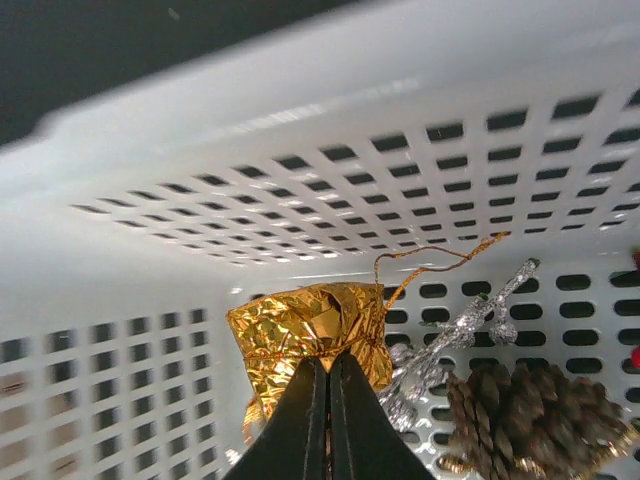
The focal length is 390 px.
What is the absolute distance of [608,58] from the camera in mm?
53

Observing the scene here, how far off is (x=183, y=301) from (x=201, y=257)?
0.024 metres

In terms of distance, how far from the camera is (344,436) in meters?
0.060

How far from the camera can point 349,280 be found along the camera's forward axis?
16.4cm

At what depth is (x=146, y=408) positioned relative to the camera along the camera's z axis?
0.491ft

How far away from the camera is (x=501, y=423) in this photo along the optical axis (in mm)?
112

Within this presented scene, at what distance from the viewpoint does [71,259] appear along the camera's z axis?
0.123m

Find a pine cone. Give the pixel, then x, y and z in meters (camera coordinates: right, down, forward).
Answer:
(530, 415), at (0.061, 0.049, 0.110)

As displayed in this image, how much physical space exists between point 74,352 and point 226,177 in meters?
0.091

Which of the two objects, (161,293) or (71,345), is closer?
(71,345)

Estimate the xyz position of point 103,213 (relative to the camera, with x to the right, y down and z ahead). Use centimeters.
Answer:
(-5.9, -0.8, 10.9)

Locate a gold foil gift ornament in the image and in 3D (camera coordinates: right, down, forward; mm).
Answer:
(300, 326), at (-4, 20, 90)

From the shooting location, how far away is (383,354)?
0.109m

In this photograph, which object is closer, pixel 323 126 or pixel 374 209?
pixel 323 126

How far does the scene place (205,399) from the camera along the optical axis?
172mm

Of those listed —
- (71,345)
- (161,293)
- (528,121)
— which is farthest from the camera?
(161,293)

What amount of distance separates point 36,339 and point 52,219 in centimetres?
4.2

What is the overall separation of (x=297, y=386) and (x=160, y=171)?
5.4 centimetres

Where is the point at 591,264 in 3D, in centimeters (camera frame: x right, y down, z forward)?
(9.5, 0.8, 13.4)

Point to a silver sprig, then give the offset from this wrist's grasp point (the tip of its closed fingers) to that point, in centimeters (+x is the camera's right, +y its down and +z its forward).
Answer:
(455, 340), offset (5.0, 0.4, 5.2)
